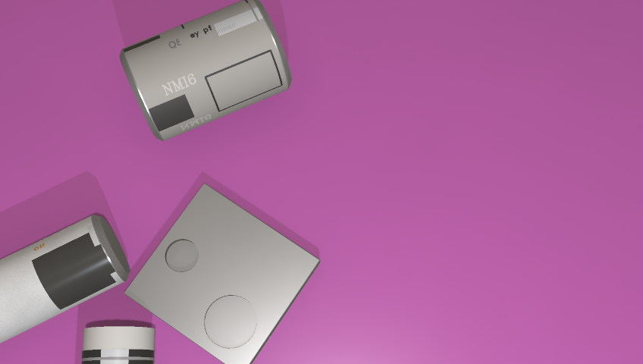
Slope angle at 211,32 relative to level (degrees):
13
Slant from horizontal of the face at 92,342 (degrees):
34
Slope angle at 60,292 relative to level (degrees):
44
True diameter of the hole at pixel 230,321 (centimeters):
4
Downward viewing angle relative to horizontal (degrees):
75
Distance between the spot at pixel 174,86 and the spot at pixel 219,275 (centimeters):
14
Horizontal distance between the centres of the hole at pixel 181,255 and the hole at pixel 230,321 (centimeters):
6
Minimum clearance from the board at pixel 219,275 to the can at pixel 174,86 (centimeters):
4
